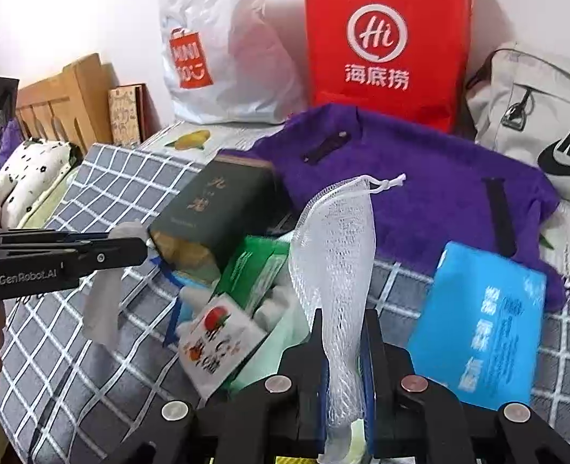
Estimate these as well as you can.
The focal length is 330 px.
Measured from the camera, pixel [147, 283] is 31 centimeters away.
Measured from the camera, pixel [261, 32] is 44 centimeters away.
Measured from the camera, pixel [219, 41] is 41 centimeters away.
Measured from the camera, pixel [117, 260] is 19 centimeters away.
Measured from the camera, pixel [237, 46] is 42 centimeters away.
